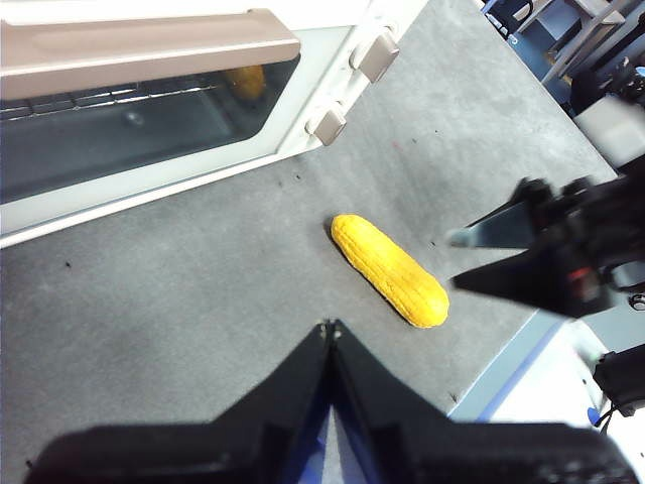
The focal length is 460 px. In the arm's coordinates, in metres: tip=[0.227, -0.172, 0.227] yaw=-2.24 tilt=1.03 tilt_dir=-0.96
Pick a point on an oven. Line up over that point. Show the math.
Oven: pixel (115, 70)
Going straight down, the gripper lands at: (179, 473)
Gap right in the picture ~ -0.078 m
Gap up in the picture ~ 0.102 m
Picture right, in the arm's axes = (cos(yaw), sin(yaw)) = (cos(-2.24), sin(-2.24)) = (-0.620, -0.784)
Picture up, in the arm's axes = (-sin(yaw), cos(yaw)) = (0.784, -0.620)
Move = gap right * picture right + gap up * picture up = -0.078 * (-0.620, -0.784) + 0.102 * (0.784, -0.620) = (0.128, -0.002) m
Target = tip + move = (0.227, -0.172) + (0.128, -0.002) = (0.355, -0.174) m
Length of the move = sqrt(0.128**2 + (-0.002)**2) = 0.128 m
Lined up before moving (within 0.02 m)? 0.128 >= 0.02, so no
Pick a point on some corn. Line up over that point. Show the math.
Corn: pixel (410, 289)
Going straight down, the gripper lands at: (179, 473)
Gap right in the picture ~ 0.167 m
Gap up in the picture ~ 0.151 m
Picture right, in the arm's axes = (cos(yaw), sin(yaw)) = (cos(-2.24), sin(-2.24)) = (-0.620, -0.784)
Picture up, in the arm's axes = (-sin(yaw), cos(yaw)) = (0.784, -0.620)
Move = gap right * picture right + gap up * picture up = 0.167 * (-0.620, -0.784) + 0.151 * (0.784, -0.620) = (0.015, -0.225) m
Target = tip + move = (0.227, -0.172) + (0.015, -0.225) = (0.242, -0.397) m
Length of the move = sqrt(0.015**2 + (-0.225)**2) = 0.225 m
Lined up before moving (within 0.02 m)? 0.225 >= 0.02, so no
